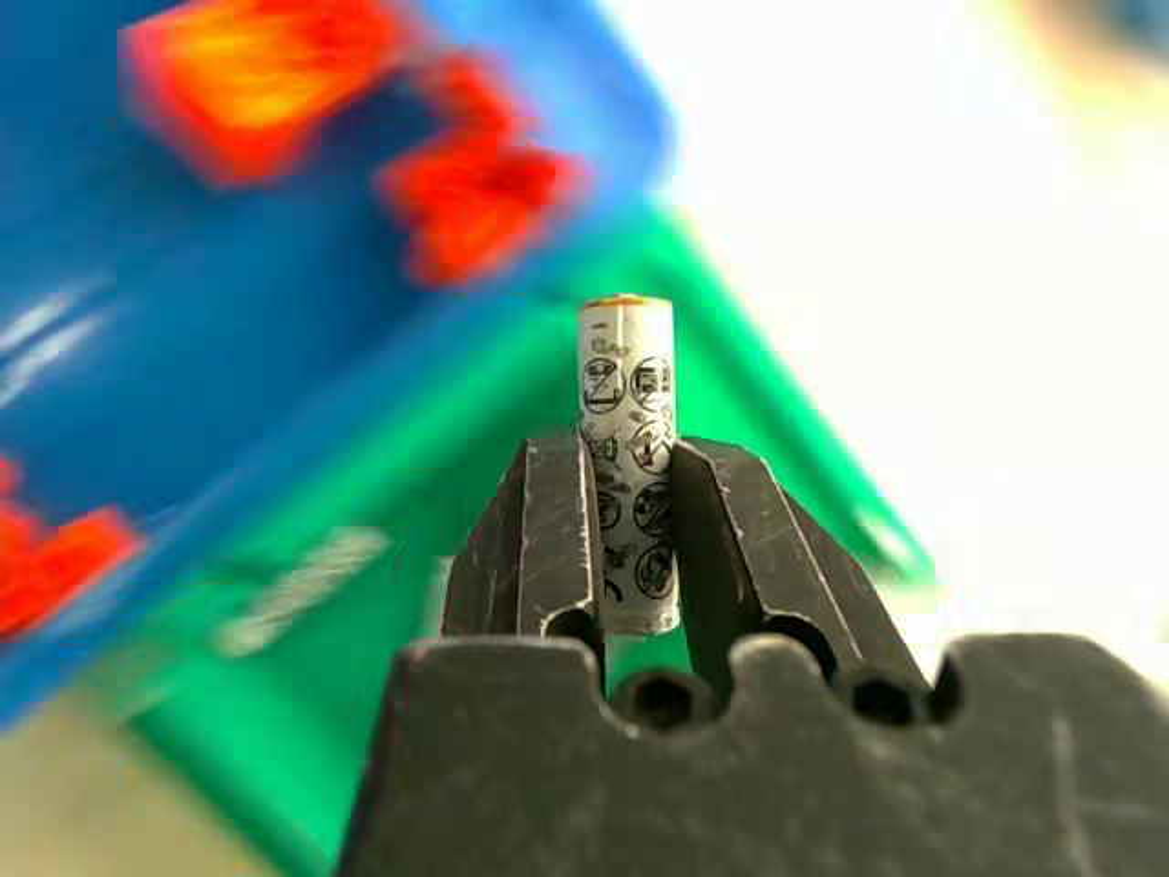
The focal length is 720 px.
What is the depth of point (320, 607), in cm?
18.7
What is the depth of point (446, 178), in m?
0.185
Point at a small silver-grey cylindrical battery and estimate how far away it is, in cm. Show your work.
Pixel: (625, 468)
Opposite edges: (624, 296), (634, 634)
Span in pixels = sqrt((634 - 624)^2 + (634 - 296)^2) = 338 px
Physical span: about 4.8 cm
Depth = focal length * physical span / span in pixels = 720 * 4.8 / 338 = 10.2 cm
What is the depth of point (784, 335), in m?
0.241
